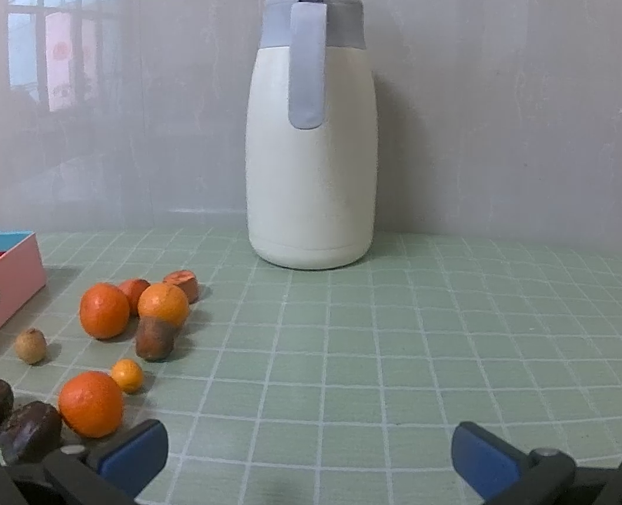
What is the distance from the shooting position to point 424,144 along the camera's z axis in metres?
0.49

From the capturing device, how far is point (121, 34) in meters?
0.47

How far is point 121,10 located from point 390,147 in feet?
1.23

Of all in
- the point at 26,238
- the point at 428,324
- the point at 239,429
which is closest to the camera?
the point at 239,429

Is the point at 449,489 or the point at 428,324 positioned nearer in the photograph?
the point at 449,489

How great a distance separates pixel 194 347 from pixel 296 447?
0.12 metres

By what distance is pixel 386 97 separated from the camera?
47.3 centimetres

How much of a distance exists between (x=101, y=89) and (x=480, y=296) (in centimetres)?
50.4

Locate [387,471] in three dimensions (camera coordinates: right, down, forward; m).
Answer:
(0.039, 0.111, 0.202)

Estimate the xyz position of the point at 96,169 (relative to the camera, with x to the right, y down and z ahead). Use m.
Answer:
(-0.284, -0.120, 0.532)

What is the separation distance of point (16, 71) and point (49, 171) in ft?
0.54

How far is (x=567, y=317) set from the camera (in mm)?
346

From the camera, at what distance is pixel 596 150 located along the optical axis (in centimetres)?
46.2

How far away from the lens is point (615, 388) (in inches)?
10.00

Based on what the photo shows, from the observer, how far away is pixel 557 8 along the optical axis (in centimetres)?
40.5

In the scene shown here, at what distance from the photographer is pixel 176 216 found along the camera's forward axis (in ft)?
1.79

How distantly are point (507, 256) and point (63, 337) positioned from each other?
454mm

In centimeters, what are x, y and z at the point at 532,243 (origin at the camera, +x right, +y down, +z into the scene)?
(27.9, -1.9, 50.6)

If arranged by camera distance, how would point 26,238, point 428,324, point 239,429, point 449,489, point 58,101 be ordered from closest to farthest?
point 449,489 < point 239,429 < point 428,324 < point 26,238 < point 58,101

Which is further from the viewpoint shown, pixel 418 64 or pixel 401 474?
pixel 418 64

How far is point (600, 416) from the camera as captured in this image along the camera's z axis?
0.23 m

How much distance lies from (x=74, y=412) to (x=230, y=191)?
1.206 ft
